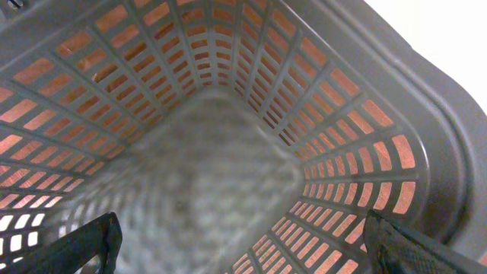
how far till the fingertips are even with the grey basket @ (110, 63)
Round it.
6 inches

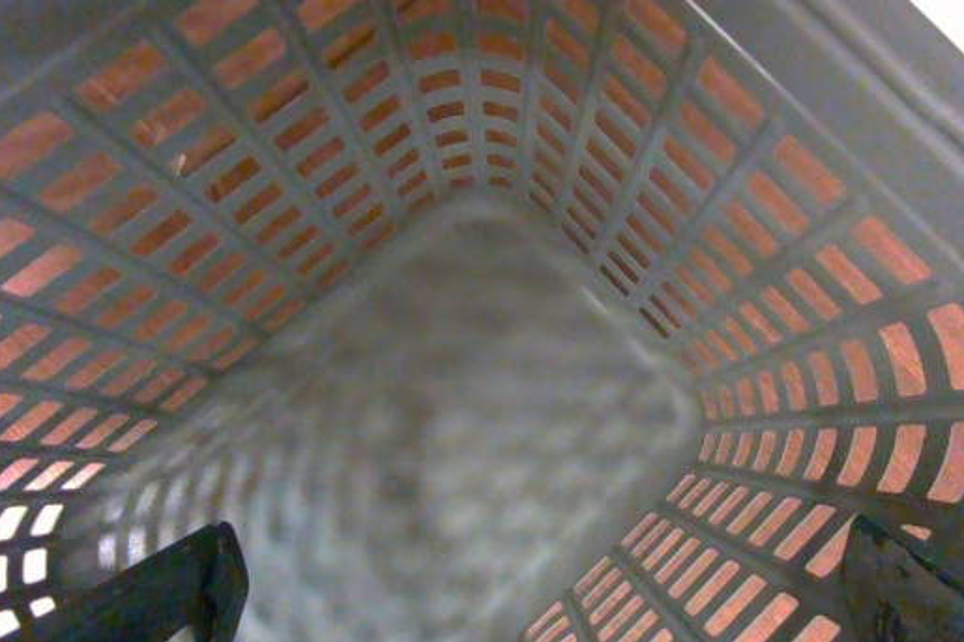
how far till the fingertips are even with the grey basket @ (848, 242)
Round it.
5 inches

